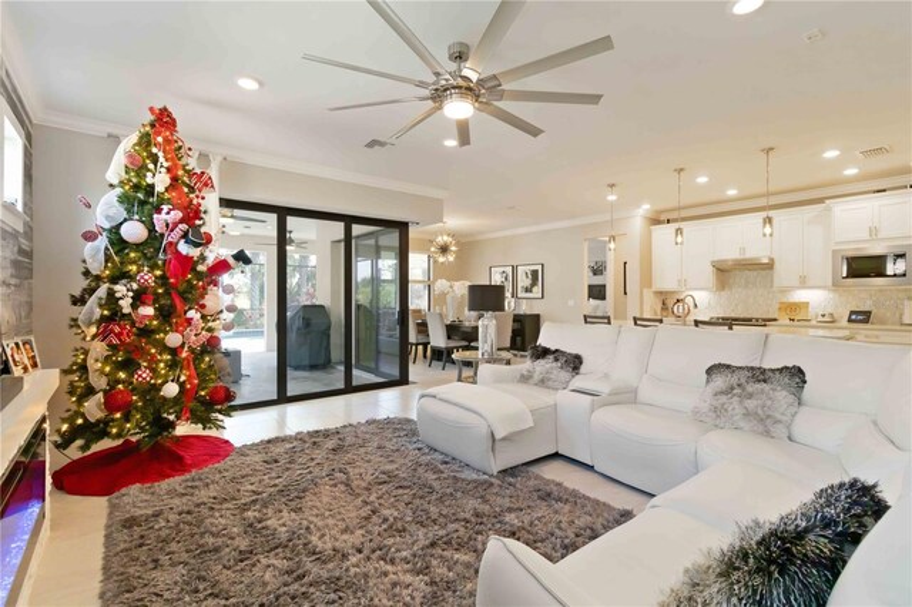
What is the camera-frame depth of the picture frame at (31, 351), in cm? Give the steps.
Edge pixels: (26, 336), (34, 370)
True size parallel to the image plane ≈ 23.2 cm
Apparent size = √((34 − 26)² + (370 − 336)²) = 35 px
Focal length ≈ 410 px
Depth = focal length × true size ÷ apparent size = 410 × 23.2 ÷ 35 = 271.8 cm
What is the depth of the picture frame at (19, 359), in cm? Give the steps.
Edge pixels: (15, 338), (21, 375)
True size parallel to the image plane ≈ 23.9 cm
Apparent size = √((21 − 15)² + (375 − 338)²) = 37 px
Depth = focal length × true size ÷ apparent size = 410 × 23.9 ÷ 37 = 264.8 cm
